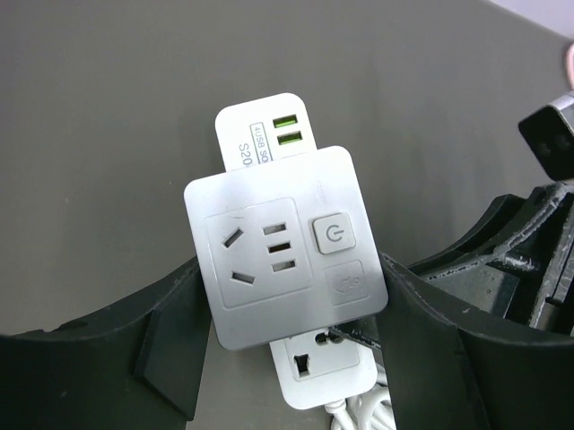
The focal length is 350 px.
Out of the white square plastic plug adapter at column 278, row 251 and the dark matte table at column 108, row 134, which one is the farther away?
the dark matte table

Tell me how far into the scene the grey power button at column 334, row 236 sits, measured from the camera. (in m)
0.117 m

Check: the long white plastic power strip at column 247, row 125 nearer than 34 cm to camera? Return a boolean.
true

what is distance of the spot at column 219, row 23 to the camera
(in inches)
9.5 in

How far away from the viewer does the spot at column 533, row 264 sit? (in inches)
6.0 in

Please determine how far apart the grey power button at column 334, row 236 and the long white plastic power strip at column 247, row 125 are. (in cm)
9.6 cm

